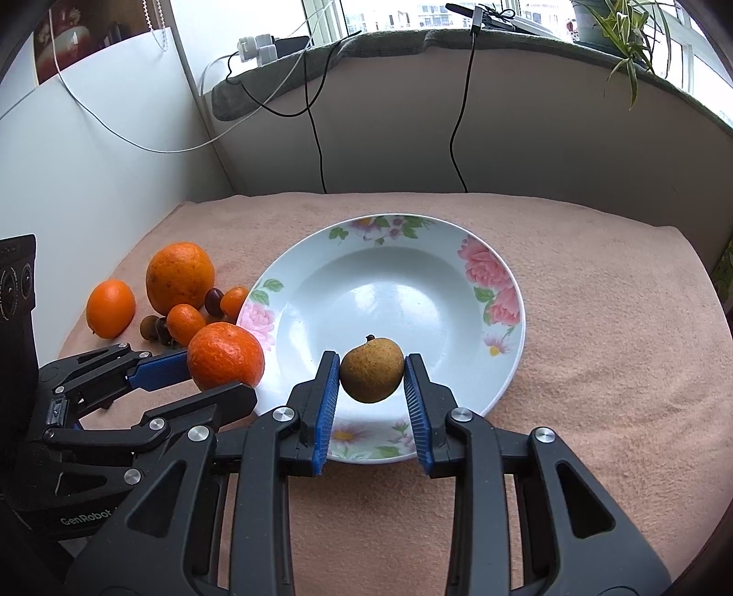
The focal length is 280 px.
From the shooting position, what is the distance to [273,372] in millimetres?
156

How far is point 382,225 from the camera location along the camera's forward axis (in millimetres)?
218

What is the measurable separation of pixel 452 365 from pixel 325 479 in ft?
0.31

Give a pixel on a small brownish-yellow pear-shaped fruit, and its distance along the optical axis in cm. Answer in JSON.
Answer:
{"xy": [372, 369], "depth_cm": 10.9}

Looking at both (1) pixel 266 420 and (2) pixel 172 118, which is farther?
(2) pixel 172 118

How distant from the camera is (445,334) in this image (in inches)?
6.67

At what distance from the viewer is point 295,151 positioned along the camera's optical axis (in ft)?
1.46

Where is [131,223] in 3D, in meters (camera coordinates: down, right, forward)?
(-0.114, -0.414, 0.354)

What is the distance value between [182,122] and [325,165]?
1.063 feet

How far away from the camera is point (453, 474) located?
6.4 centimetres

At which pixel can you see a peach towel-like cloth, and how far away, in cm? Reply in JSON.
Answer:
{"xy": [595, 348], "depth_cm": 13.9}

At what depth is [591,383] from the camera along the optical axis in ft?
0.41

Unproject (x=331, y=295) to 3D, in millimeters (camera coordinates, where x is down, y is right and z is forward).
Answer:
(4, -27, 208)

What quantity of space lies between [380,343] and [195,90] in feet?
2.05

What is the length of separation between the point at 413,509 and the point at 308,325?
5.33 inches

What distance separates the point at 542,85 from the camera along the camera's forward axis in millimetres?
247

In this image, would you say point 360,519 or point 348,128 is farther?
point 348,128

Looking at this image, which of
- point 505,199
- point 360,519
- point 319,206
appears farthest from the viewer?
point 319,206

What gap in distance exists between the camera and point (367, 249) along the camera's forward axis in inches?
8.54

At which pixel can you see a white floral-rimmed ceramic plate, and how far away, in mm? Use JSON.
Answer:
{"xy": [499, 321], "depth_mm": 146}
